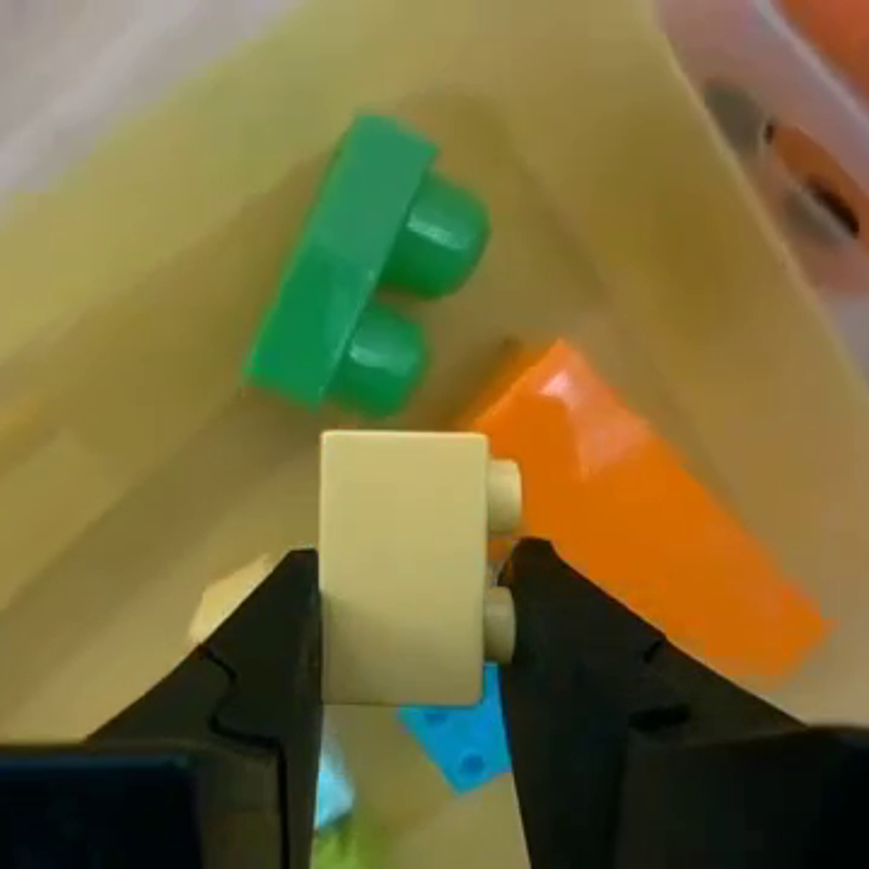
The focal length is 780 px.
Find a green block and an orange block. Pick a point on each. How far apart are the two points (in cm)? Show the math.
Green block: at (368, 261), depth ≈ 16.7 cm
Orange block: at (645, 496), depth ≈ 17.3 cm
Difference in the image plane ≈ 8.0 cm
Depth difference = 17.3 − 16.7 = 0.6 cm
Distance = √(difference in the image plane² + depth difference²) = √(8.0² + 0.6²) = 8.0 cm
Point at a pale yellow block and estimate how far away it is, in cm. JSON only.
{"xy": [404, 568], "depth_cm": 8.9}
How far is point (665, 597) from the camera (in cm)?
17.7
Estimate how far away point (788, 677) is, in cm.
21.4
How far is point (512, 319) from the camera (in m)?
0.20
